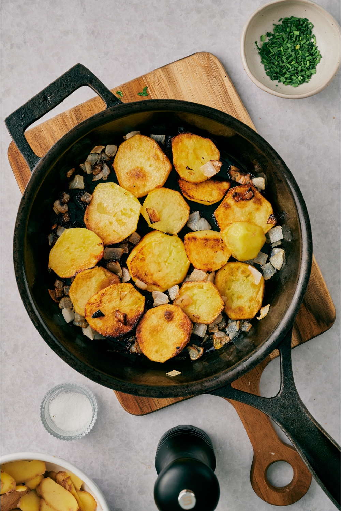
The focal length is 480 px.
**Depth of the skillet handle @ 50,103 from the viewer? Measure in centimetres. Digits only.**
41.4

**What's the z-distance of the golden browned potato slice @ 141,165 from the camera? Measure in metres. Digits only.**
0.452

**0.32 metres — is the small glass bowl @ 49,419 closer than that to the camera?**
nope

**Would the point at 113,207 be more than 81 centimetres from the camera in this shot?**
nope

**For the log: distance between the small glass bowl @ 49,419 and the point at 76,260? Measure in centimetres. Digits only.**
17.6

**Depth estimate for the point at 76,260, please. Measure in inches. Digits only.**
17.8

